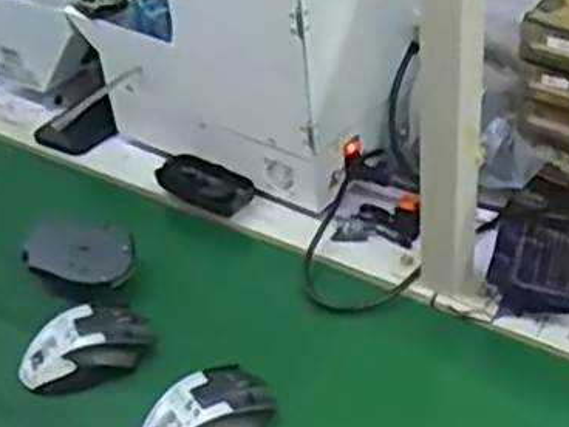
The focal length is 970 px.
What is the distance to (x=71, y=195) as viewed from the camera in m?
1.107

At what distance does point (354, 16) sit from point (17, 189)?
45.8 cm

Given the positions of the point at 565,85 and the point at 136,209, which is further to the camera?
the point at 136,209

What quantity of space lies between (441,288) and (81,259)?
1.132 feet

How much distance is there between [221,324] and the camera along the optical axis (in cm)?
90.8

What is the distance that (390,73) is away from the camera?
1.012 meters

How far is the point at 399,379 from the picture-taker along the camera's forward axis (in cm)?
86.9

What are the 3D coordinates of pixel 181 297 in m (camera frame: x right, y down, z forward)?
(-0.097, 0.080, 0.923)

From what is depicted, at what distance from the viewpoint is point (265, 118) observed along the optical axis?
0.966 meters

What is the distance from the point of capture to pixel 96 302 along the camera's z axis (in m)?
0.909

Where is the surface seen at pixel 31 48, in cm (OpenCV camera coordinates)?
(-30.8, -20.0, 121.4)

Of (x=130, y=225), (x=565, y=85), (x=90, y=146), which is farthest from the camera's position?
(x=90, y=146)

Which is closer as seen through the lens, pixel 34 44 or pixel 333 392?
pixel 333 392

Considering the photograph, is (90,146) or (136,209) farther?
(90,146)

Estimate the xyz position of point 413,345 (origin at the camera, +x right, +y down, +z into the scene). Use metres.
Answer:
(0.119, 0.122, 0.881)

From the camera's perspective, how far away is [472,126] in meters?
0.795

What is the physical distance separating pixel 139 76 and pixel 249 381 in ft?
1.277

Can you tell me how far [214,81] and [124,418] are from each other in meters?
0.348

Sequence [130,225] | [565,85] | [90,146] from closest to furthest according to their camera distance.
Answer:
[565,85]
[130,225]
[90,146]

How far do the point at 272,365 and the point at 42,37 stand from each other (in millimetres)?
541

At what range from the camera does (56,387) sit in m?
0.871

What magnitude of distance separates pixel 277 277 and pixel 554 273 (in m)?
0.258

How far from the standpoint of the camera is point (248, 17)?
3.004 feet
